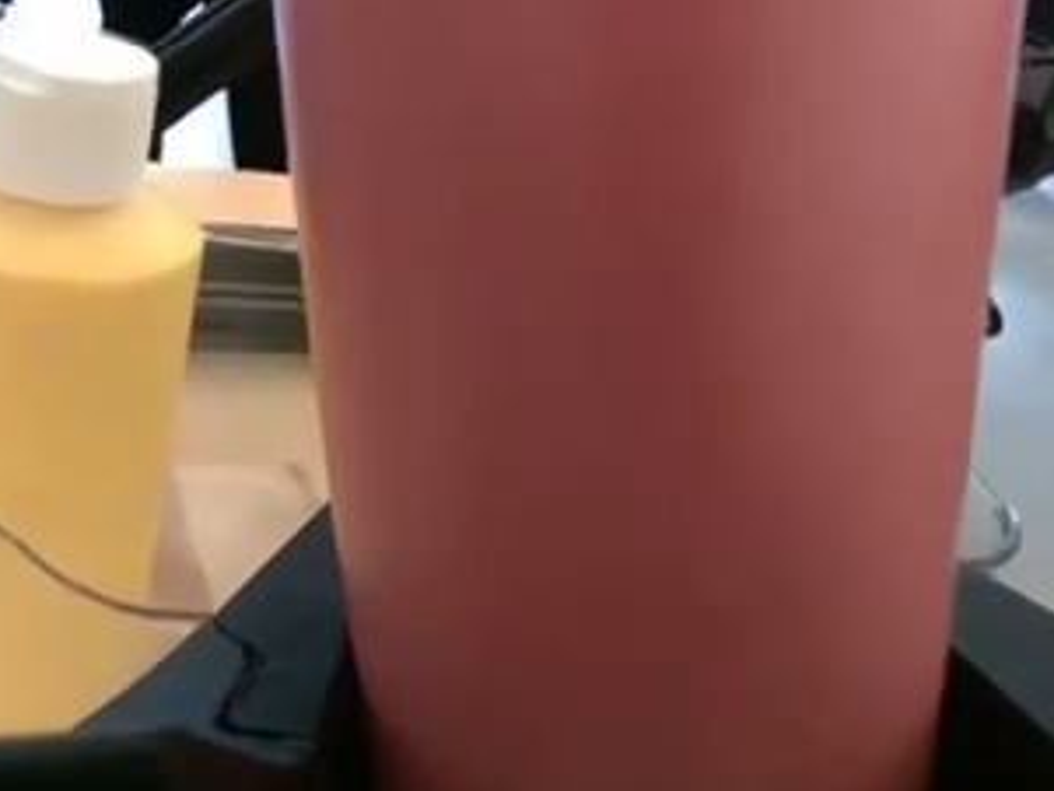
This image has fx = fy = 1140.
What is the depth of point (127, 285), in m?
0.179
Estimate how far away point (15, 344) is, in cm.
17.3
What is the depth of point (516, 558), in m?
0.061
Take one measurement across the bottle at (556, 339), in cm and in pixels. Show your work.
Physical size ≈ 3.8 cm
Edge pixels: (313, 339), (978, 339)
Size in pixels = 978 − 313 = 665 px
